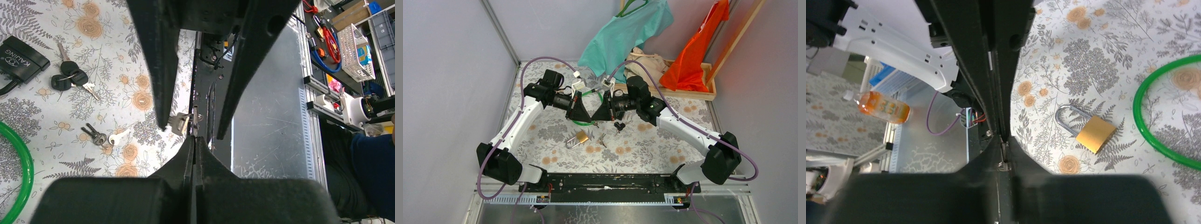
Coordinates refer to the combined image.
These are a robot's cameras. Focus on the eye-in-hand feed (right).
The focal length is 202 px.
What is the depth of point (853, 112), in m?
1.900
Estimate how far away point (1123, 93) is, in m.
0.365
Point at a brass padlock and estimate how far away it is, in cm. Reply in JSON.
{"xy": [1096, 134], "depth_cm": 35.0}
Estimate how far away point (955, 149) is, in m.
0.558
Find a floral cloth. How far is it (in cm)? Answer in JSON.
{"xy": [1085, 61], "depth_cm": 43.1}
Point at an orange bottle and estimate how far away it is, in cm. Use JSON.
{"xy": [883, 108], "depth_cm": 68.4}
